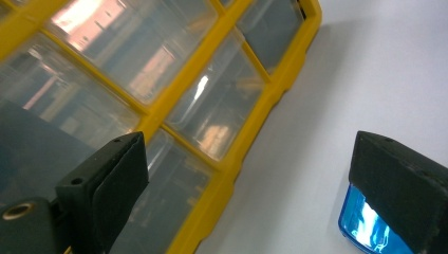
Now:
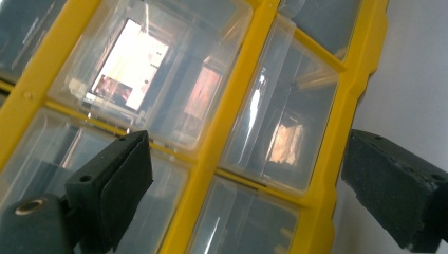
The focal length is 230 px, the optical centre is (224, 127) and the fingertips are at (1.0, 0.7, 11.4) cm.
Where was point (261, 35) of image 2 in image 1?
[219, 37]
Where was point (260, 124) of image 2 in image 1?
[202, 101]
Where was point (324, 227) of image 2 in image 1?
[227, 186]
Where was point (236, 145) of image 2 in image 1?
[180, 109]
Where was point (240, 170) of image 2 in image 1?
[179, 129]
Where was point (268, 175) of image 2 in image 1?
[199, 141]
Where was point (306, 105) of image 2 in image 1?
[238, 101]
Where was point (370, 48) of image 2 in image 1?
[289, 72]
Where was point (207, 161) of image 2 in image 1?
[157, 115]
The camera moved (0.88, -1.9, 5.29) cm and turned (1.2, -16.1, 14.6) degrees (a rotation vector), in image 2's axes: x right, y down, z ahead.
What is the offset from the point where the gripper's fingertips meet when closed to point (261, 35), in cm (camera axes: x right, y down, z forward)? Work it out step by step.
In image 1: (219, 37)
Lens distortion: small
With the camera's turn undone = (219, 37) rotated by (-1.2, 16.1, -14.6) degrees = (261, 37)
Parallax in y = 37 − 35 = 2 px, too small to triangulate
Estimated depth ≈ 16.1 cm
Right of the camera = (x − centre x) × depth ÷ focal length = (261 − 224) × 16.1 ÷ 230 = 2.6 cm
Down from the camera = (y − centre y) × depth ÷ focal length = (35 − 127) × 16.1 ÷ 230 = -6.4 cm
From the fingertips = (right, down, depth) − fingertips = (2.6, -6.4, 16.1) − (1.0, 0.7, 11.4) = (1.6, -7.1, 4.7) cm
Between the fingers? no
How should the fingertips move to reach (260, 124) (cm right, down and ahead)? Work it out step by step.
In image 1: (202, 101)
Lens distortion: small
With the camera's turn undone = (202, 101) rotated by (-1.2, 16.1, -14.6) degrees = (261, 104)
Parallax in y = 104 − 124 = -20 px
Pixels from centre = 104 − 127 = -23 px
Depth = (focal length × move down − pixels from centre × move ahead) ÷ parallax = (230 × (-1.9) − (-23) × 5.29) ÷ (-20) = (-437 − (-121.67)) ÷ (-20) = -315.33 ÷ (-20) = 15.8 cm
Right of the camera = (x − centre x) × depth ÷ focal length = (260 − 224) × 15.8 ÷ 230 = 2.5 cm
Down from the camera = (y − centre y) × depth ÷ focal length = (124 − 127) × 15.8 ÷ 230 = -0.2 cm
From the fingertips = (right, down, depth) − fingertips = (2.5, -0.2, 15.8) − (1.0, 0.7, 11.4) = (1.5, -0.9, 4.4) cm
Between the fingers? no
